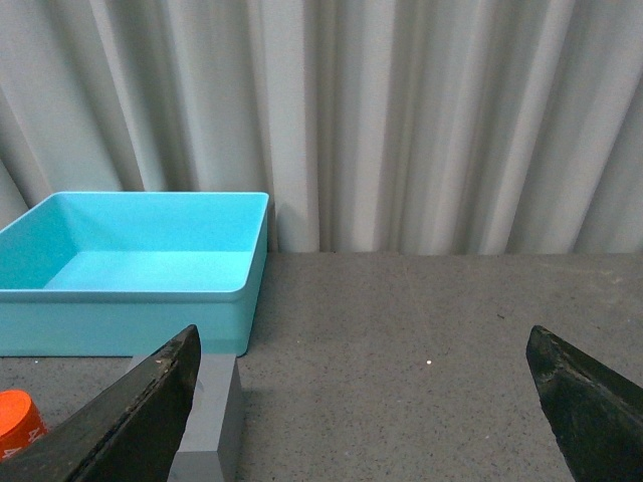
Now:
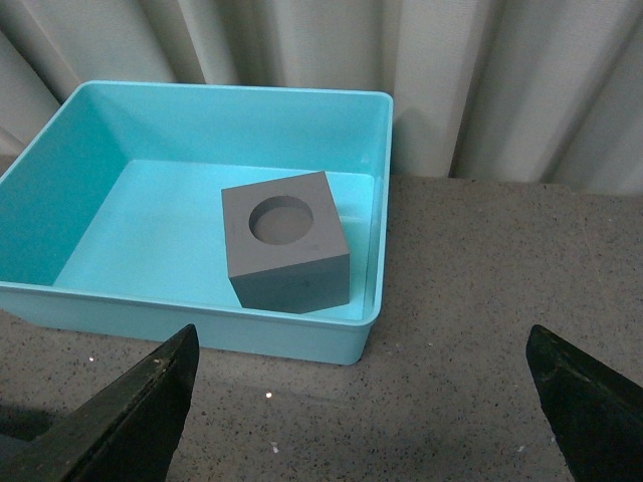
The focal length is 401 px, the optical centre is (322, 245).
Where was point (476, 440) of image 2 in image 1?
[325, 391]
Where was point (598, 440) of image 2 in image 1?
on the gripper
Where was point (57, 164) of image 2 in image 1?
[25, 241]
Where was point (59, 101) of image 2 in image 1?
[29, 211]
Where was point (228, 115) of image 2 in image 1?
[159, 213]
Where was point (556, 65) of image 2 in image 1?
[362, 172]
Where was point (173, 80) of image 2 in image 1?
[121, 191]
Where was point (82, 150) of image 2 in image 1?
[45, 236]
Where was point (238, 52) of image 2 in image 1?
[168, 173]
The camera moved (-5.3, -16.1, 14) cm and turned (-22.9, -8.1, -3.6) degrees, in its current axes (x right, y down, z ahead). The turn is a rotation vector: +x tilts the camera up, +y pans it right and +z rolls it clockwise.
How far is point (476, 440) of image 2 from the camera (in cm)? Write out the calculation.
In image 1: (325, 391)
Lens distortion: small
Corrected for the turn = (325, 391) rotated by (22.9, 8.1, 3.6) degrees = (377, 227)
Parallax in y = 227 - 440 = -213 px
Pixels from centre = 227 - 245 = -18 px
Depth = (focal length * move down - pixels from centre * move ahead) / parallax = (401 * (-16.1) - (-18) * 14) / (-213) = (-6456.1 - (-252)) / (-213) = -6204.1 / (-213) = 29.1 cm
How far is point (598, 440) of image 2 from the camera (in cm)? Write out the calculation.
In image 1: it moves with the camera, so can't triangulate
Depth by eye ≈ 7.8 cm
